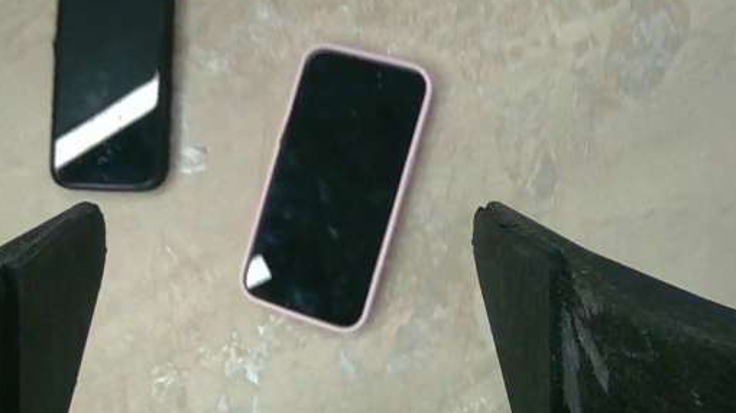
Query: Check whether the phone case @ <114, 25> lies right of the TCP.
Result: No.
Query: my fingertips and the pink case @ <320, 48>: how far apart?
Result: 0.214 meters.
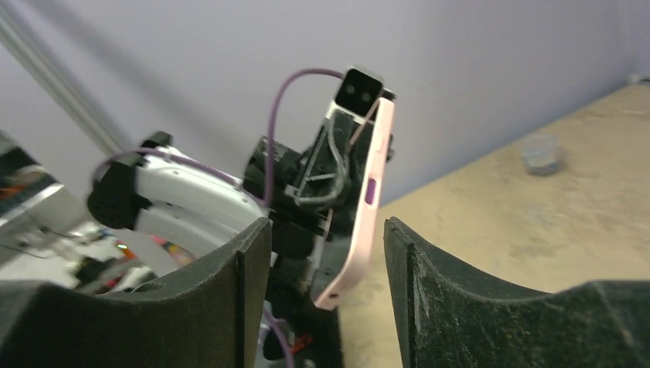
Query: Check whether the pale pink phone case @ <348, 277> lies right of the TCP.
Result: Yes.
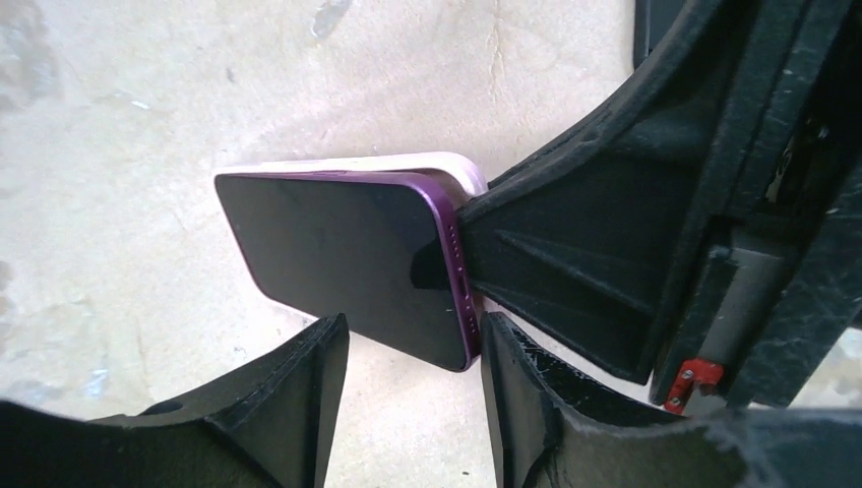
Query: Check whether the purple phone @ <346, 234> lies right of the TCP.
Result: No.
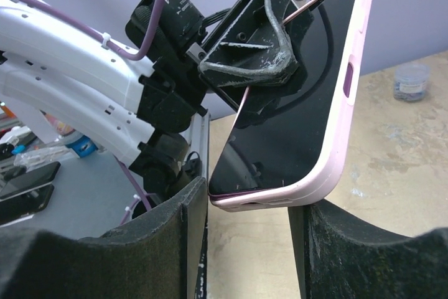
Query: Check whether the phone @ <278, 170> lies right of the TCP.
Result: Yes.
